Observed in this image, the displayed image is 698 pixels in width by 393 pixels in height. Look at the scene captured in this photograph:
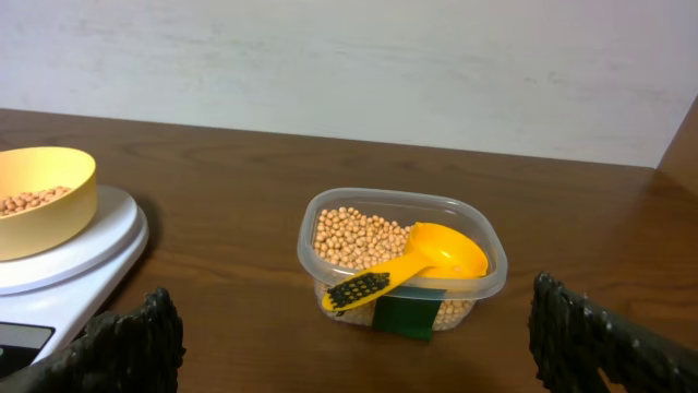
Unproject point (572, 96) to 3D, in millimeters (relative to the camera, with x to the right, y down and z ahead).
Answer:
(373, -161, 578)

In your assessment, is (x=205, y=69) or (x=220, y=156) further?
(x=205, y=69)

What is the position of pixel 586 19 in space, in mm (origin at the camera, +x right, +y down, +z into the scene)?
(357, -260, 519)

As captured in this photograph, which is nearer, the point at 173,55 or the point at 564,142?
the point at 173,55

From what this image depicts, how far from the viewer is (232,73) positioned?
567mm

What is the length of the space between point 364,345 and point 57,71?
2.124ft

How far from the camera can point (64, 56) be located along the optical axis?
21.89 inches

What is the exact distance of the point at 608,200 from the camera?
1.708ft

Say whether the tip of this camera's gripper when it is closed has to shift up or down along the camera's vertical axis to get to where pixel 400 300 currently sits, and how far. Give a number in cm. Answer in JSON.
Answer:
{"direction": "down", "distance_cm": 4.3}

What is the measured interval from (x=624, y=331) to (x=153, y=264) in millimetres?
354

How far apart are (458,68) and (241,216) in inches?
15.88

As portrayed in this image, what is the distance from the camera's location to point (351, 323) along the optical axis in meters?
0.294

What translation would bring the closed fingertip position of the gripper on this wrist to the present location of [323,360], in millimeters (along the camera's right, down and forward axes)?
(-17, 89, 169)

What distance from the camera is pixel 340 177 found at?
1.654ft

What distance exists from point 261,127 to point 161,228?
0.946ft

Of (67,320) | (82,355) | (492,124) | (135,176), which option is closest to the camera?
(82,355)

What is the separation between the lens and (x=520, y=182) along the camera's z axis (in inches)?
21.37

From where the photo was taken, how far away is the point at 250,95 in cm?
58.5

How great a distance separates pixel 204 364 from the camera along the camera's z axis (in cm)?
25.3

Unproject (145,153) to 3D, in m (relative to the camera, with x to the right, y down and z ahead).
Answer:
(-0.291, -0.060, 0.511)

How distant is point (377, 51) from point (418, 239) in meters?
0.361

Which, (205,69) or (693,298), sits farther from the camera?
(205,69)

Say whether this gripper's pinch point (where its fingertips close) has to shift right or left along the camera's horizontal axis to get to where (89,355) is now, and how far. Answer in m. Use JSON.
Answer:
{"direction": "left", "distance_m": 0.049}

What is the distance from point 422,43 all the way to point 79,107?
0.583m

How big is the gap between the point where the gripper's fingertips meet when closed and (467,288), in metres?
0.172

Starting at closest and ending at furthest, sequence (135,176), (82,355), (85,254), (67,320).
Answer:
(82,355) < (67,320) < (85,254) < (135,176)

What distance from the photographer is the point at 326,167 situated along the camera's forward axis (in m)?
0.527
